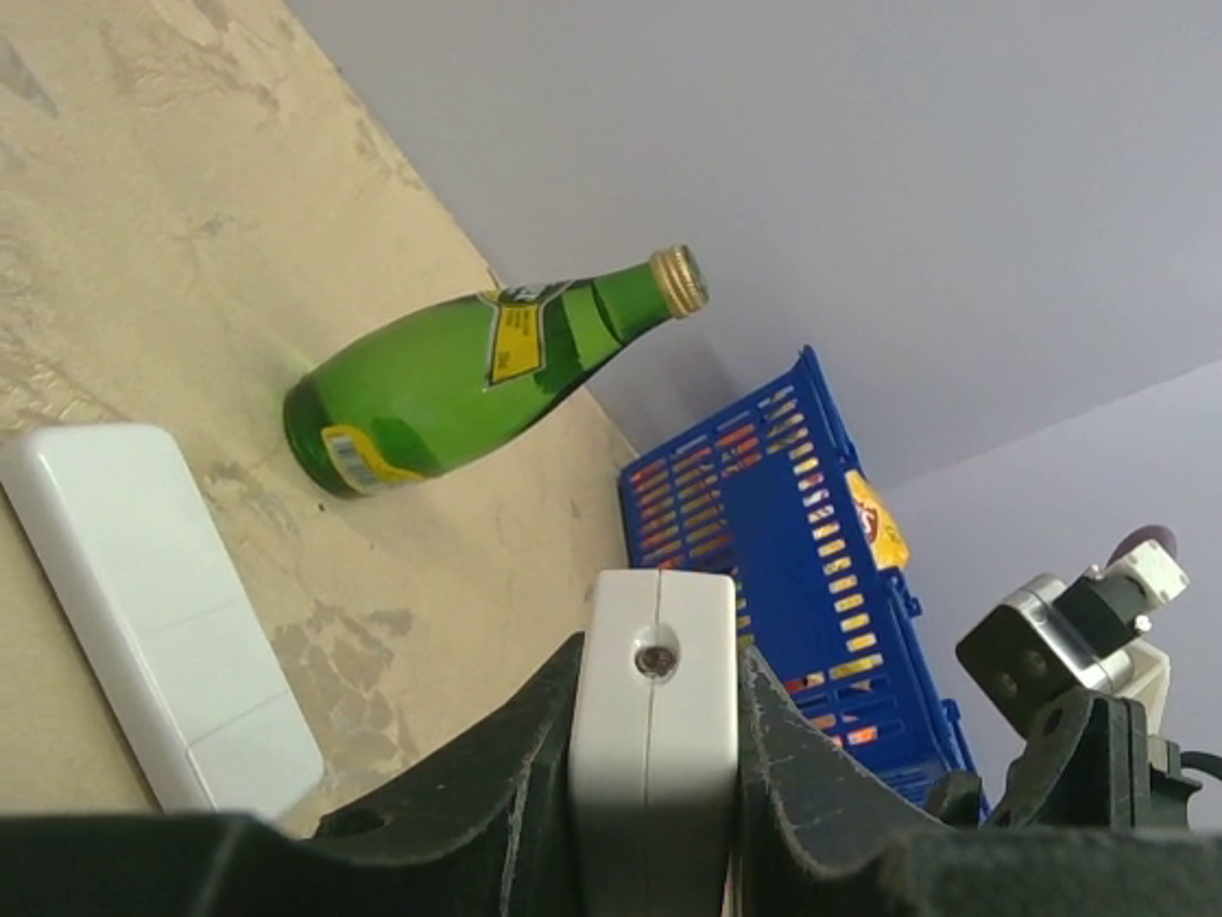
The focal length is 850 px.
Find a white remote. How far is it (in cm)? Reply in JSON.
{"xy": [110, 503], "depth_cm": 24.8}
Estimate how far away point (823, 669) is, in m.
0.596
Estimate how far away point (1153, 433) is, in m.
0.923
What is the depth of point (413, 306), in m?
0.521
